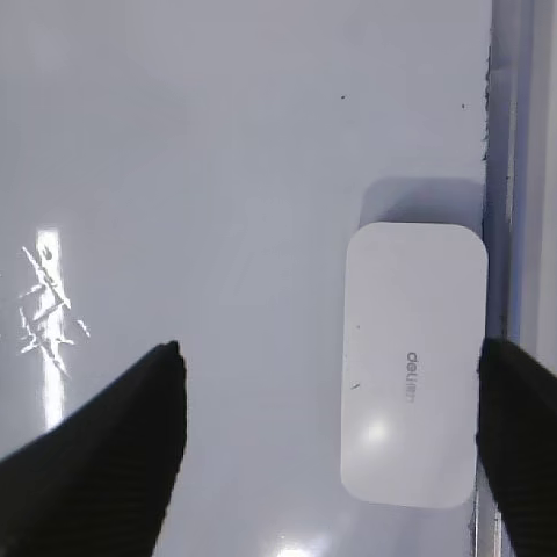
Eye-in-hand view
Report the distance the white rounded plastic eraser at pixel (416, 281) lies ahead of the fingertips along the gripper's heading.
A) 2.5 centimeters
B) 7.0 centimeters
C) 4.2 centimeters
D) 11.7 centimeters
D
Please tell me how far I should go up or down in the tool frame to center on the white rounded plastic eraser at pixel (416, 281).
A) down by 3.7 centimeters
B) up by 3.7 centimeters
A
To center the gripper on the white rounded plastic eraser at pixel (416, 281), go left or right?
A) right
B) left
A
